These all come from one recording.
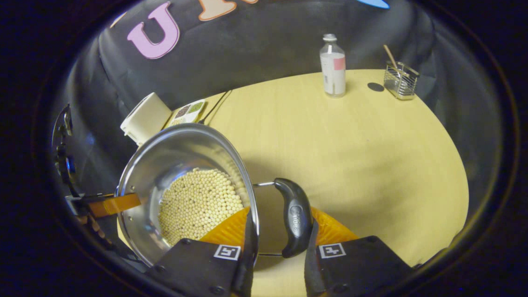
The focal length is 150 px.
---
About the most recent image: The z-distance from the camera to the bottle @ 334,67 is 27 cm.
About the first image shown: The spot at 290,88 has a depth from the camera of 44 cm.
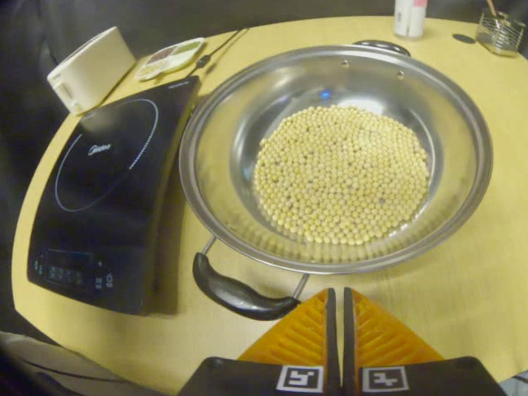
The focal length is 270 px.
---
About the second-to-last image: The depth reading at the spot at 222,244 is 7 cm.
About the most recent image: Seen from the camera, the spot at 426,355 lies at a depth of 7 cm.
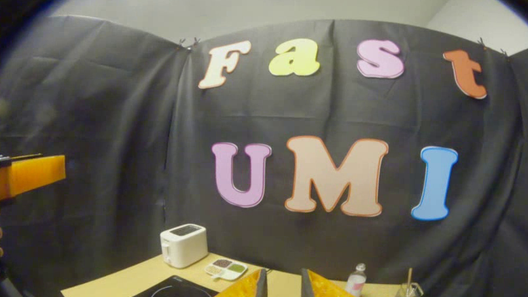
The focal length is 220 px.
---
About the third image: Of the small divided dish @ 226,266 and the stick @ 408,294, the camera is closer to the stick.
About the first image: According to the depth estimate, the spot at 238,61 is 43 cm from the camera.
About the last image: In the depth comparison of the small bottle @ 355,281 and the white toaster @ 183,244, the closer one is the small bottle.
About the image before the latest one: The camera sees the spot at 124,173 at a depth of 28 cm.
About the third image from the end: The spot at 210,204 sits 20 cm from the camera.
